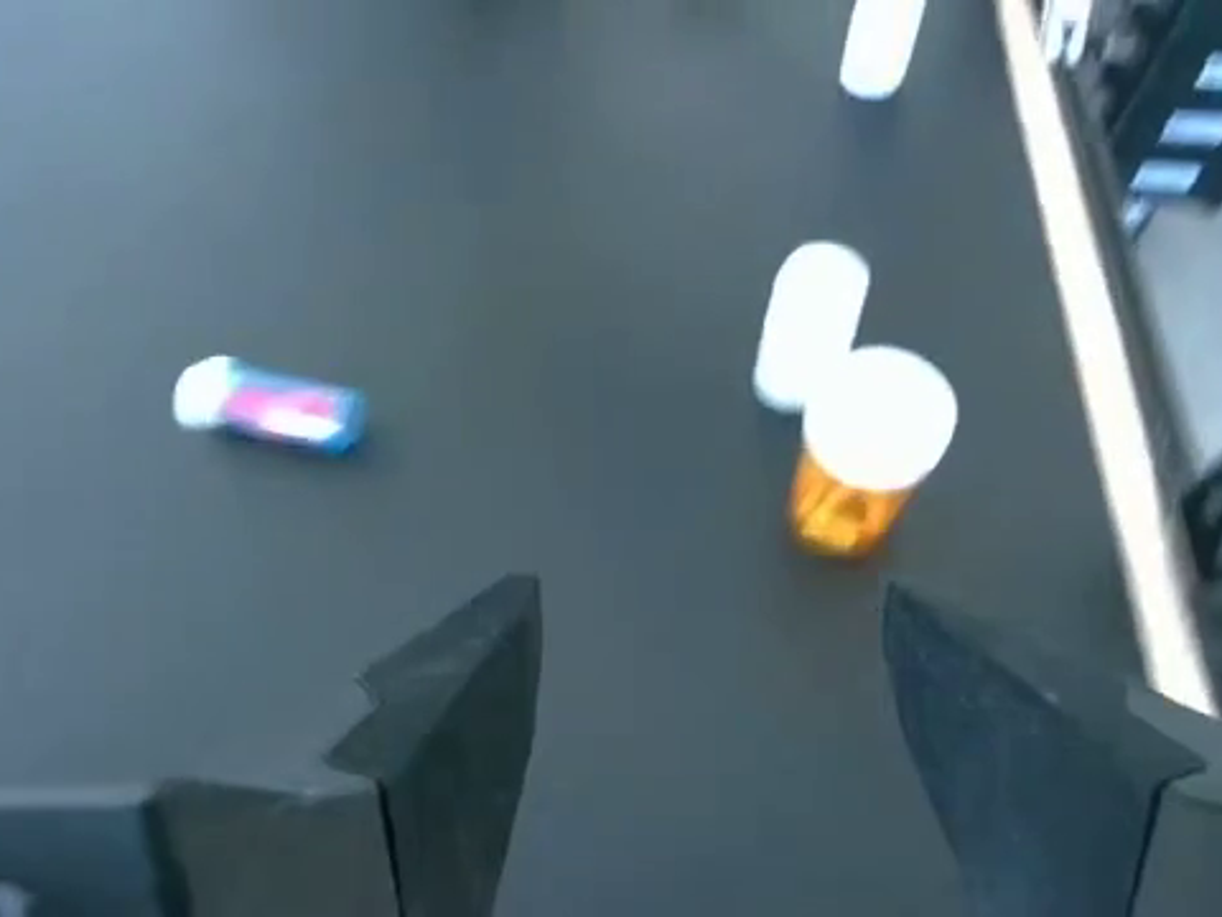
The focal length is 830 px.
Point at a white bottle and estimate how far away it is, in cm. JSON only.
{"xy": [823, 278], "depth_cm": 29.5}
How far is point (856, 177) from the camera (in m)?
0.410
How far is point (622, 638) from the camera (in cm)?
29.2
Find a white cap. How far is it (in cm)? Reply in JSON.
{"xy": [879, 411], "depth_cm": 26.0}
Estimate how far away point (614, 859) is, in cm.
25.6
